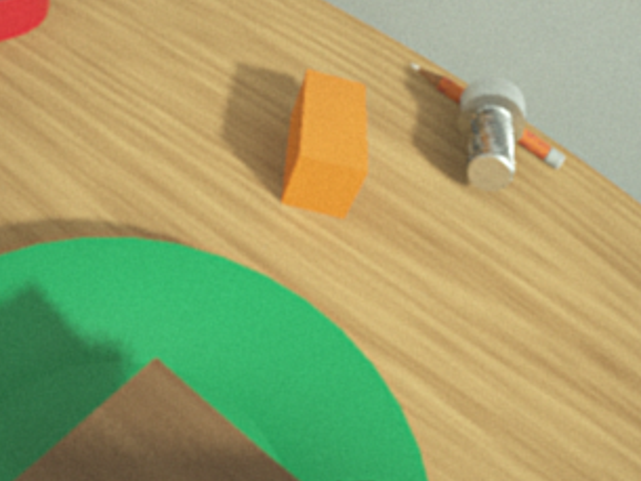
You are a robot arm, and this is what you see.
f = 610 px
| measured depth of the block at pixel [326, 145] | 207 millimetres |
| estimated 3D distance, the bolt at pixel [490, 131] to the block at pixel [326, 145] | 81 millimetres |
| the plate at pixel [24, 389] depth value | 145 millimetres |
